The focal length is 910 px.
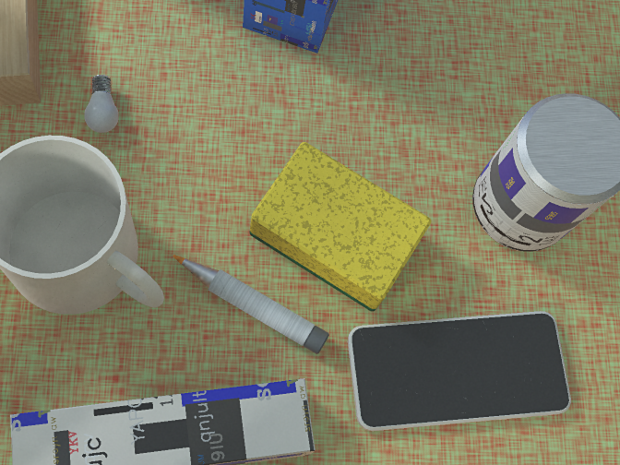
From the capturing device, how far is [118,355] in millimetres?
608

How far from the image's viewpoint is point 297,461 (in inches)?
23.57

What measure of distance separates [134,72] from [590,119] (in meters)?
0.325

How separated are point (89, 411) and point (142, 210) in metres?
0.152

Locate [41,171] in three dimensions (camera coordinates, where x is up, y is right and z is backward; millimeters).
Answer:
(40, -176, -590)

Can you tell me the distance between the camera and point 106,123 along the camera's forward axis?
638mm

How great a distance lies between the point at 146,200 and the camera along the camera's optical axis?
0.643 m

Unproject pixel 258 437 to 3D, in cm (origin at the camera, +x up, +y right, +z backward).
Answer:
(-12.7, -3.2, -56.3)

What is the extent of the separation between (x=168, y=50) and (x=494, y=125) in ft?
0.824

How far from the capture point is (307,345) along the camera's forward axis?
2.003 ft

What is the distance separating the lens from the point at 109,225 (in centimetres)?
63.1

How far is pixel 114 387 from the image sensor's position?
601 mm

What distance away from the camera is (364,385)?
0.611 m

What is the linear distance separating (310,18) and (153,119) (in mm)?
135

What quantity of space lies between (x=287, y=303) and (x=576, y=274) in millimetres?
208

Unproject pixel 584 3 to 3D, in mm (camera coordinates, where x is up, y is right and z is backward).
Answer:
(181, 217, -730)

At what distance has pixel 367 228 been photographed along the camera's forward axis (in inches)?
24.10

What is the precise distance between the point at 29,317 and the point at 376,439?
0.248 metres
